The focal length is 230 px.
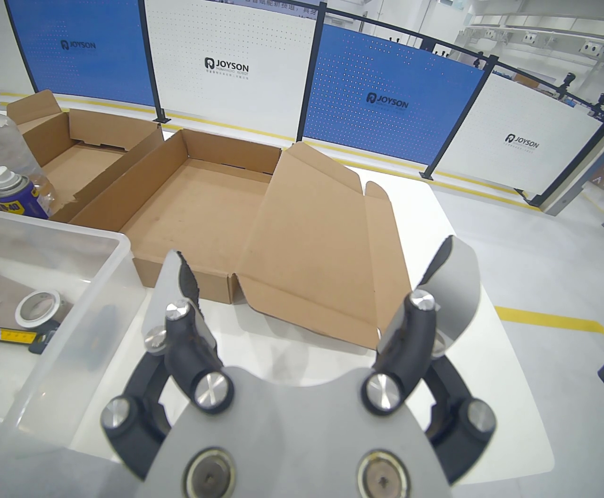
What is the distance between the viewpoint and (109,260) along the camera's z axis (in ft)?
0.668

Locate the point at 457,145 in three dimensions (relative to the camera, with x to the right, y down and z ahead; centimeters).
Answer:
(160.5, -95.8, 223.8)

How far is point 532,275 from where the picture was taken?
1.639 m

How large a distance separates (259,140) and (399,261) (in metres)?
2.278

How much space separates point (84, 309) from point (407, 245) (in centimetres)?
46.4

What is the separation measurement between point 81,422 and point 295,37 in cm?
245.2

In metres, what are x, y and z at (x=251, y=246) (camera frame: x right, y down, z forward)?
(-0.060, 0.010, 0.281)

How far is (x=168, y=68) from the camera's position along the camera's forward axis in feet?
6.669

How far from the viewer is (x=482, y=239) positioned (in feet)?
6.011

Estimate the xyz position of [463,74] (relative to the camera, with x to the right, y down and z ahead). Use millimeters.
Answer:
(1393, -1408, 1811)

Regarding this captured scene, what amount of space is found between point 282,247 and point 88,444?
0.897ft

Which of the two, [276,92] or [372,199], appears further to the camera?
[276,92]

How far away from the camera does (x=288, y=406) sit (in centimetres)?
5.5

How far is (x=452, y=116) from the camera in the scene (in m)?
2.055

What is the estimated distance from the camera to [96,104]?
2.296 meters

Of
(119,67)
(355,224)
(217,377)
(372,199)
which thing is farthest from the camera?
(119,67)

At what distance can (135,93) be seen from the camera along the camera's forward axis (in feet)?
7.250

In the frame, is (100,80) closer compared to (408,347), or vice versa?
(408,347)

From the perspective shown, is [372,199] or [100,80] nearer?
[372,199]

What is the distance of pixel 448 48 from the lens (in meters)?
2.001

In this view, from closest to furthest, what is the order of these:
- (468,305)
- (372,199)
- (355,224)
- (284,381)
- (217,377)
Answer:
1. (217,377)
2. (468,305)
3. (284,381)
4. (355,224)
5. (372,199)

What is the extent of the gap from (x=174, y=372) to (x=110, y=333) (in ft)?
0.731

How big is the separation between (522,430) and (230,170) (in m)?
0.622
